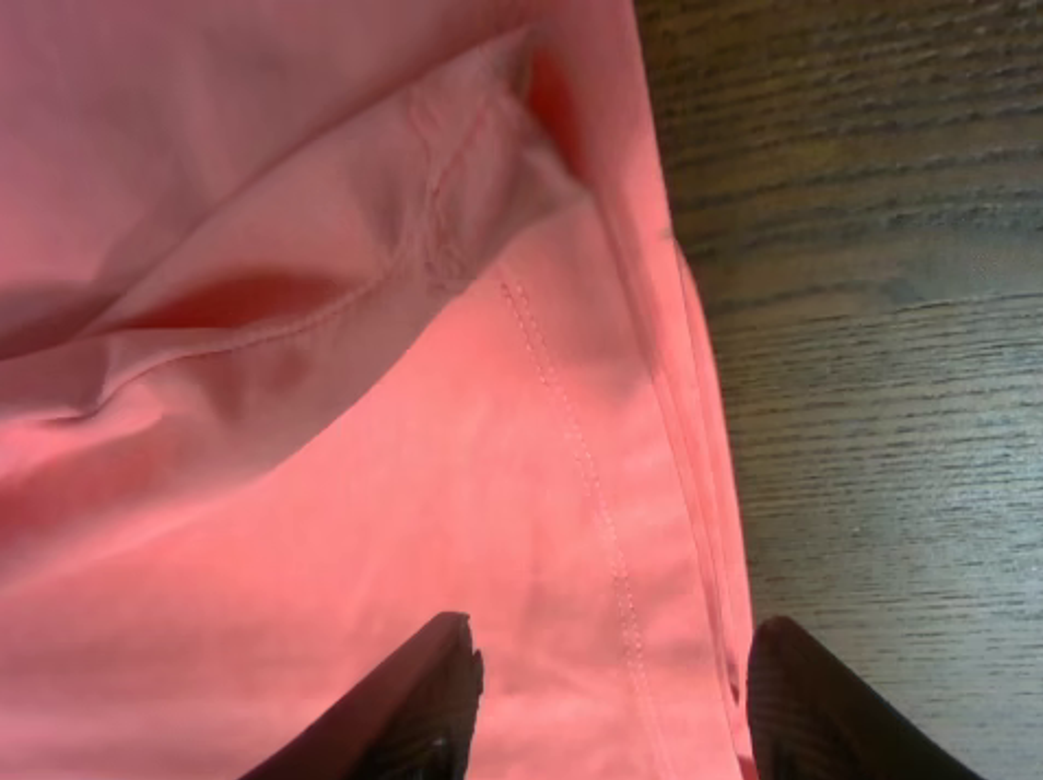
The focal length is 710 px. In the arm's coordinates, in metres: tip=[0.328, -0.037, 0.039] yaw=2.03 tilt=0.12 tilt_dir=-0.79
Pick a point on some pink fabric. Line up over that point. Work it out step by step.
Pink fabric: pixel (283, 438)
Where the gripper would land: (641, 456)
Error right in the image ≈ -0.074 m
Error up in the image ≈ 0.000 m
Image right, in the arm's axes = (cos(yaw), sin(yaw)) = (cos(2.03), sin(2.03)) = (-0.443, 0.896)
Image up, in the arm's axes = (-sin(yaw), cos(yaw)) = (-0.896, -0.443)
Move = error right · image right + error up · image up = -0.074 · (-0.443, 0.896) + 0.000 · (-0.896, -0.443) = (0.033, -0.066) m
Target = tip + move = (0.328, -0.037) + (0.033, -0.066) = (0.361, -0.103) m
Length of the move = √(0.033² + (-0.066)²) = 0.074 m
Lined up before moving (within 0.02 m)? 0.074 ≥ 0.02, so no
